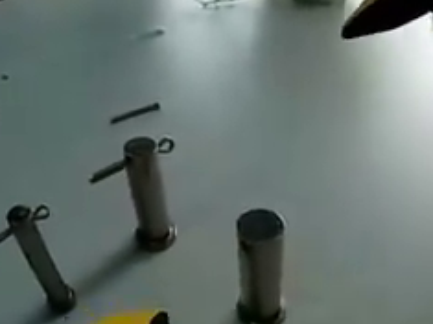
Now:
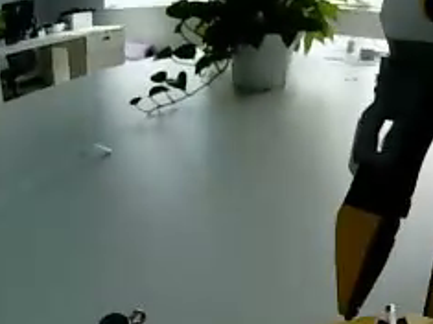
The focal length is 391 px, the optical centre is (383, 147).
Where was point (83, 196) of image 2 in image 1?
[128, 64]
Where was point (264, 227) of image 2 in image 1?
[305, 113]
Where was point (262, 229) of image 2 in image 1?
[302, 114]
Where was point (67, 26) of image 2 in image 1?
out of view
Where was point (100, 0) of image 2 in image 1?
out of view
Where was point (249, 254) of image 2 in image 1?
[286, 133]
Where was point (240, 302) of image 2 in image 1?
[268, 172]
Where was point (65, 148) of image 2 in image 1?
[116, 25]
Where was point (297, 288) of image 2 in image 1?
[327, 169]
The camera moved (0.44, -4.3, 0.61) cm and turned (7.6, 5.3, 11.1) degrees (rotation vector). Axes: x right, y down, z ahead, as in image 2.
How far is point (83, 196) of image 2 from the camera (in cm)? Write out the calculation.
In image 1: (128, 64)
Lens distortion: too large to triangulate
Estimated depth ≈ 35.7 cm
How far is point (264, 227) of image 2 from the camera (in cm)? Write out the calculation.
In image 1: (305, 113)
Lens distortion: too large to triangulate
Estimated depth ≈ 36.1 cm
